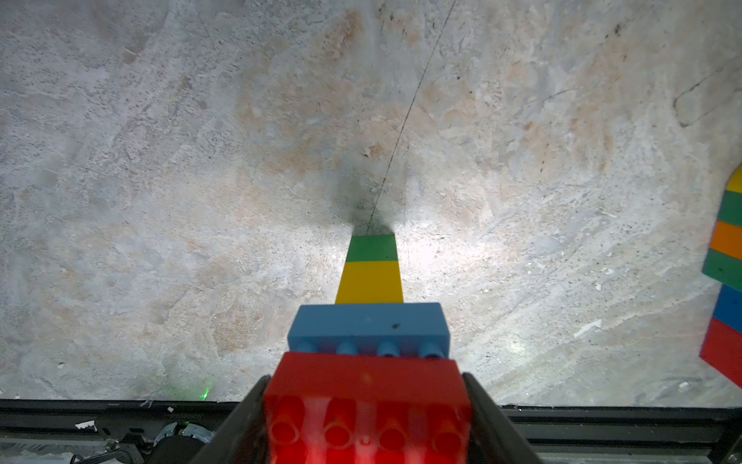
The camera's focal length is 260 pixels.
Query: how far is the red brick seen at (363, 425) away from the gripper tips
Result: 18 millimetres
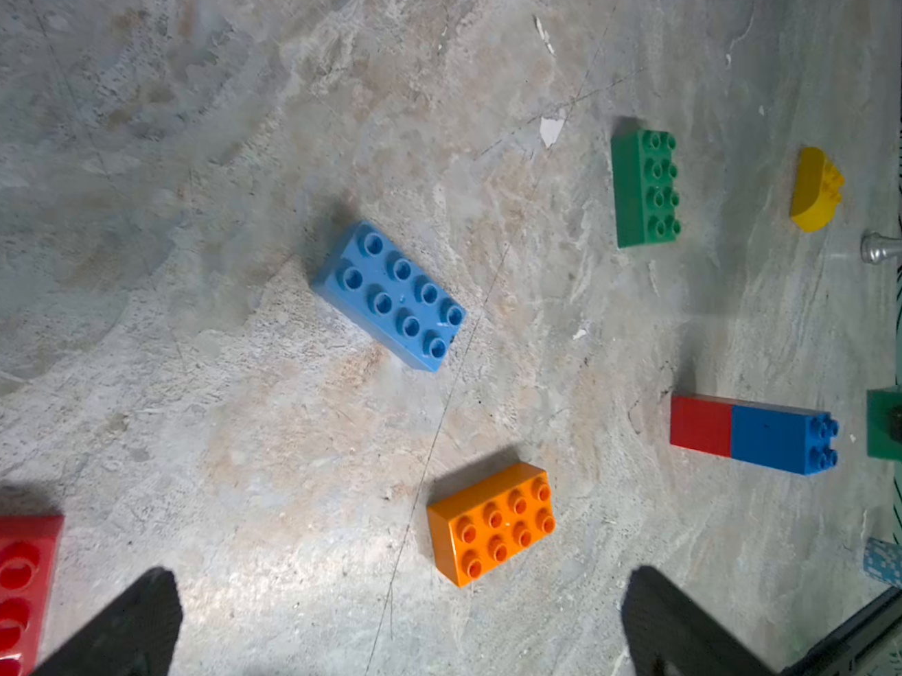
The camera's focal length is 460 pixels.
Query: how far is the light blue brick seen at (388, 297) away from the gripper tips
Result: 113 millimetres
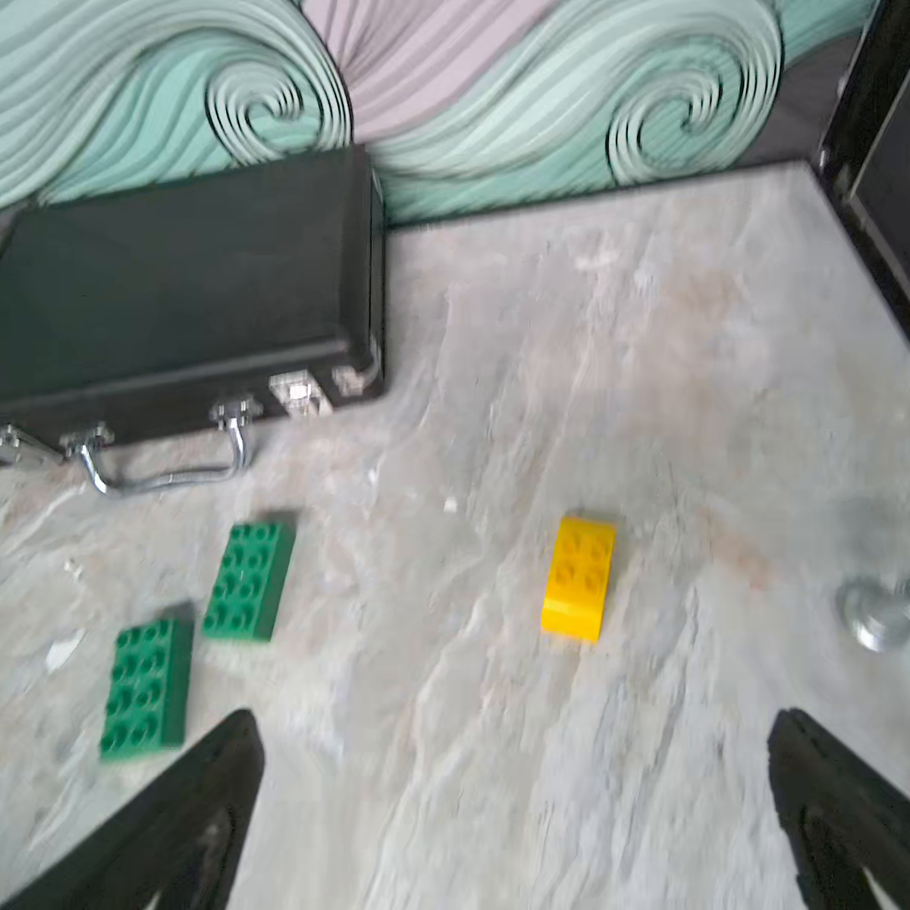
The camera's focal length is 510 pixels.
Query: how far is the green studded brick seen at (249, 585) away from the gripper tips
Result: 252 millimetres
